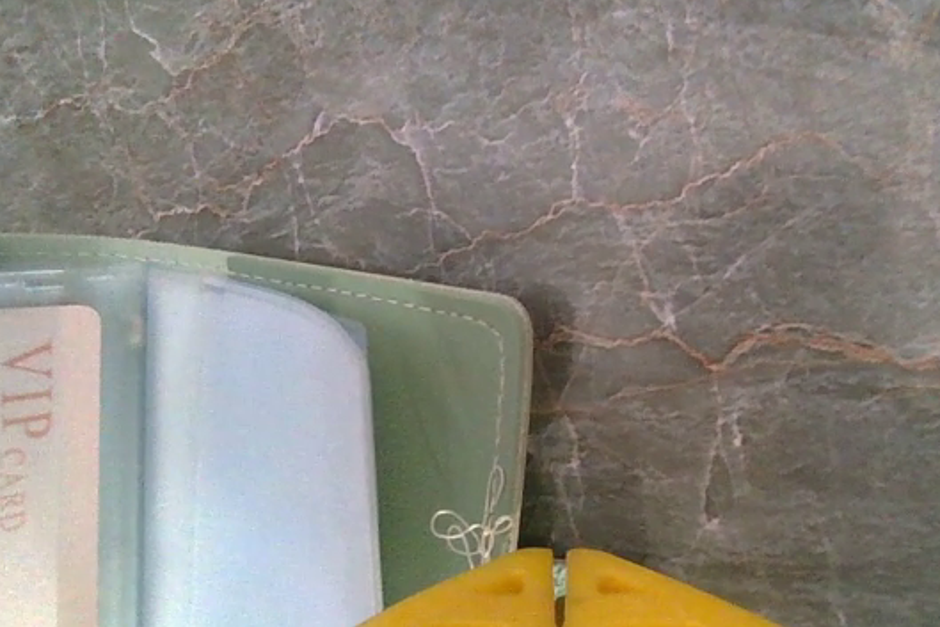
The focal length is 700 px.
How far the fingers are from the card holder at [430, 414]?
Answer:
I'd put it at 0.034 m.
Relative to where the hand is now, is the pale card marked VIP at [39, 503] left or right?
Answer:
For the pale card marked VIP at [39, 503], it's left.
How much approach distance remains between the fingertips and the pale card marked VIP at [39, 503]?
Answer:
Around 0.018 m forward.
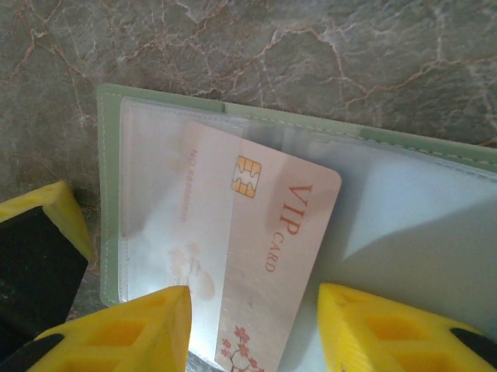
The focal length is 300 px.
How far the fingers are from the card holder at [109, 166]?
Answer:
I'd put it at 0.090 m.
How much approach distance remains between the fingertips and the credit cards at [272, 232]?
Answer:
Around 0.010 m forward.
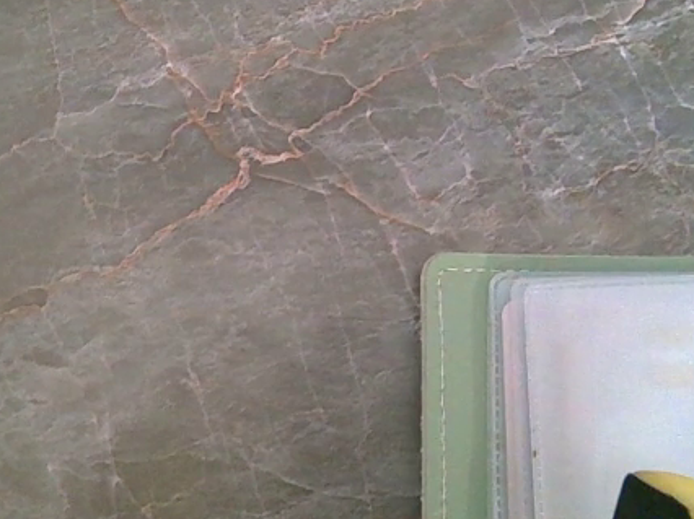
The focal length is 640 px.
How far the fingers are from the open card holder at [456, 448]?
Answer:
I'd put it at 0.051 m.
